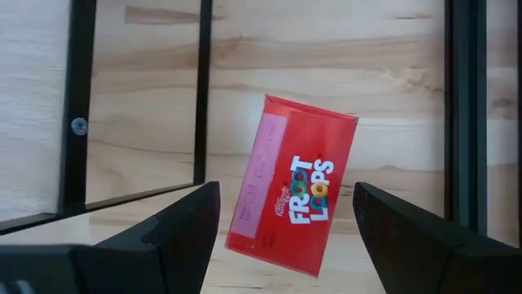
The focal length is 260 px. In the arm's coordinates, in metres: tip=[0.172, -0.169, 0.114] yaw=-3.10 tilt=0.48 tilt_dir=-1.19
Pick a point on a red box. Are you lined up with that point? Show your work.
Red box: at (289, 194)
Spot straight below the gripper: (288, 193)
Error right in the picture ≈ 0.001 m
Error up in the picture ≈ 0.000 m
Picture right, in the arm's axes = (cos(yaw), sin(yaw)) = (cos(-3.10), sin(-3.10)) = (-0.999, -0.042)
Picture up, in the arm's axes = (-sin(yaw), cos(yaw)) = (0.042, -0.999)
Move = error right · picture right + error up · picture up = 0.001 · (-0.999, -0.042) + 0.000 · (0.042, -0.999) = (-0.001, 0.000) m
Target = tip + move = (0.172, -0.169) + (-0.001, 0.000) = (0.171, -0.169) m
Length of the move = √((-0.001)² + 0.000²) = 0.001 m
Lined up (within 0.02 m)? 0.001 < 0.02, so yes
